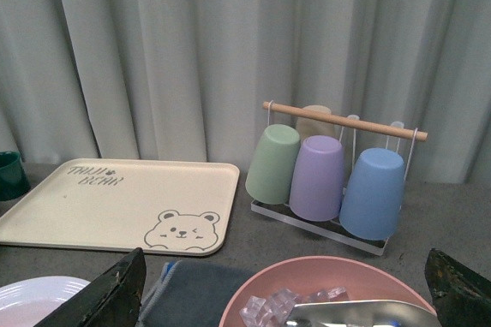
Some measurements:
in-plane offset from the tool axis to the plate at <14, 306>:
left by 29 centimetres; down by 26 centimetres
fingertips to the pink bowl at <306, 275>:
right by 5 centimetres; down by 20 centimetres; forward by 19 centimetres
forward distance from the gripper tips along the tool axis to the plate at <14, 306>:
19 centimetres
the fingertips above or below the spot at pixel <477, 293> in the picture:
above
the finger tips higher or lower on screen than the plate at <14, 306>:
higher
